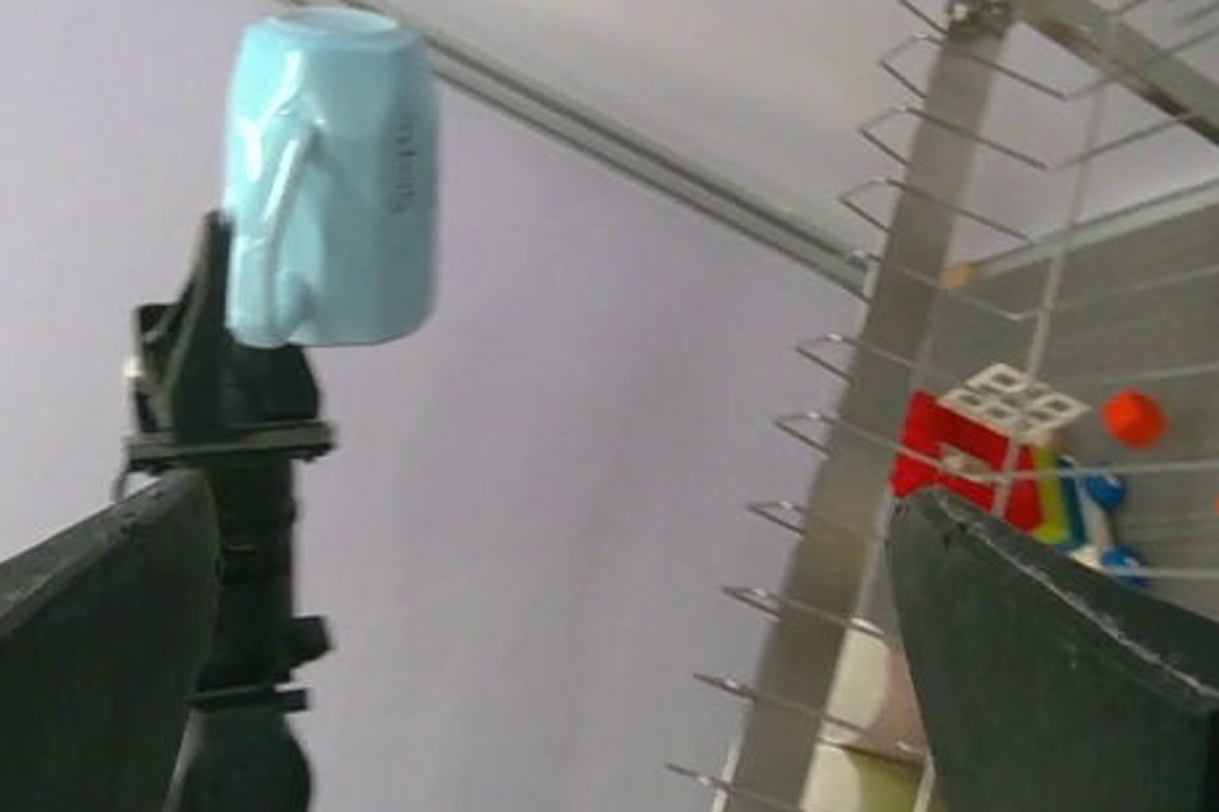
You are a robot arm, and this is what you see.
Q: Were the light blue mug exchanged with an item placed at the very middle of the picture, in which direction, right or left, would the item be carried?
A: left
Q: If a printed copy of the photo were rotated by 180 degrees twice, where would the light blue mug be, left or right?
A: left
